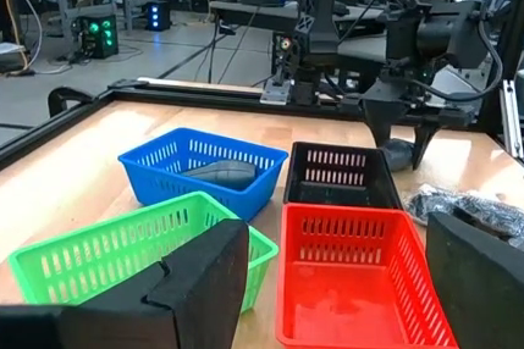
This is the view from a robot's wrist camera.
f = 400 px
(1) Horizontally, relative to the blue basket at (188, 148), is the green basket at (69, 267) left or right in the picture?
Solution: left
(2) Assuming the blue basket at (188, 148) stays put, should the green basket at (69, 267) be carried down or up in the picture to reach it?
Solution: up
(3) Would you say the green basket at (69, 267) is farther from the viewer than the blue basket at (188, 148), or closer to the viewer?
Solution: closer
